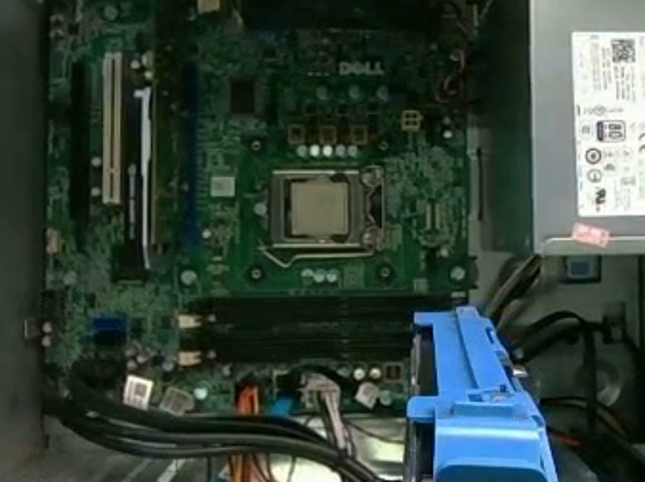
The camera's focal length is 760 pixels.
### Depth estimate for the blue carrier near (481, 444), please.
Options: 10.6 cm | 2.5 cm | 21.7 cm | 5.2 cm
10.6 cm

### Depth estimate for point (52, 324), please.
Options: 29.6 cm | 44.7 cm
44.7 cm

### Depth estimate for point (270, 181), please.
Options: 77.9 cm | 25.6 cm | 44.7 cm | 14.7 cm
44.7 cm

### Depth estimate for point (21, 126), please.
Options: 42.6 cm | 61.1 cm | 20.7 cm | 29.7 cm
42.6 cm

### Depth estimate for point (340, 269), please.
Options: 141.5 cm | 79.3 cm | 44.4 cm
44.4 cm

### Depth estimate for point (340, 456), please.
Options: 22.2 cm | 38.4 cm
38.4 cm

